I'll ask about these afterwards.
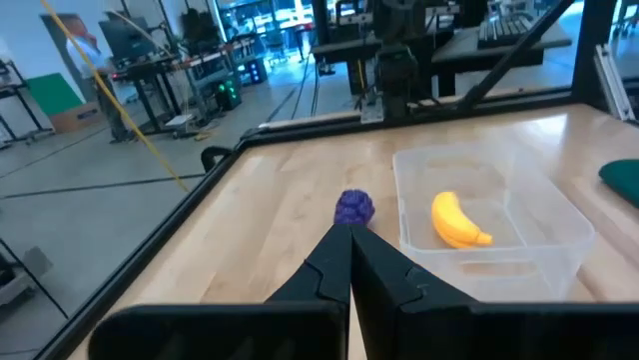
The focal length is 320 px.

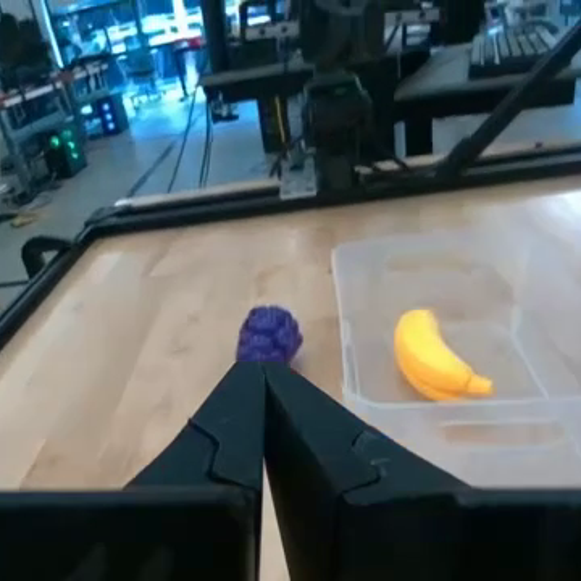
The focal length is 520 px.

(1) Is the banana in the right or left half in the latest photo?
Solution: right
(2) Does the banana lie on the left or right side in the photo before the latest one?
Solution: right
